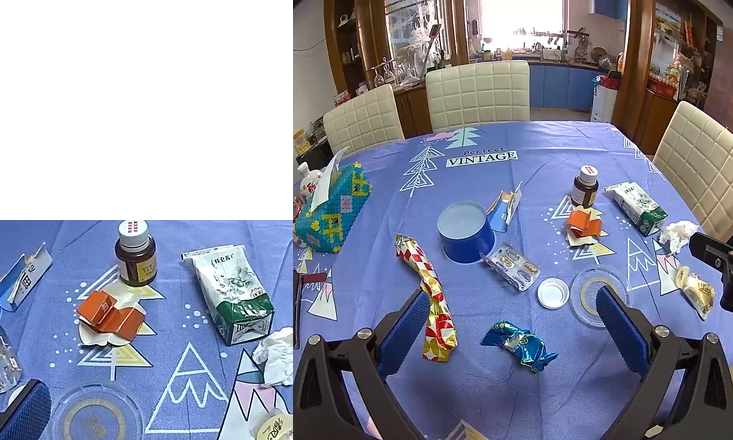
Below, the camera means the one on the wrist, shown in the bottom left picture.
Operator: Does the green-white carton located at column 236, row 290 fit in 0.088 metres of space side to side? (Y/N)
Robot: Y
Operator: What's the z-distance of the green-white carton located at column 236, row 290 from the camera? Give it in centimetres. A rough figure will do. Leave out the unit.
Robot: 31
